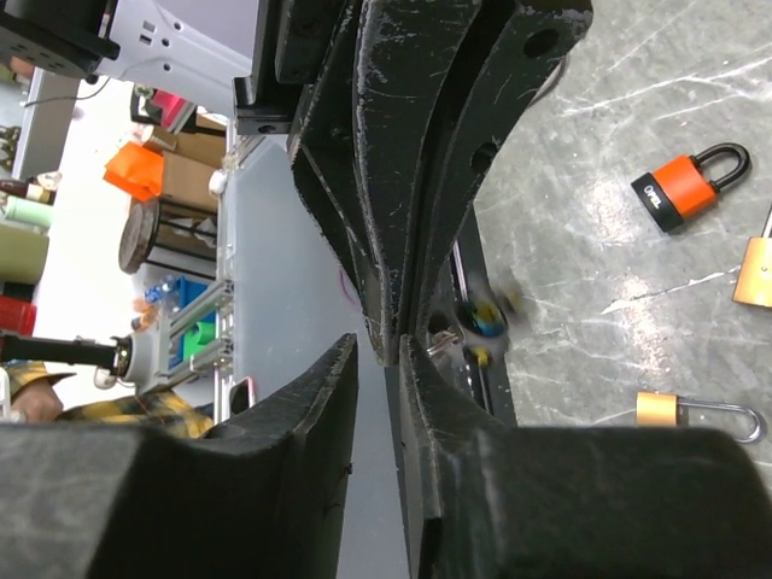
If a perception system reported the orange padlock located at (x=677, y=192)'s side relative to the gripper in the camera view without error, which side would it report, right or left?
right
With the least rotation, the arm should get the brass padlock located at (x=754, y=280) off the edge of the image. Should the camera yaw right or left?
left
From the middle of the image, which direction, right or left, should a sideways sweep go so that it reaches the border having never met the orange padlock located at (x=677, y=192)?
left
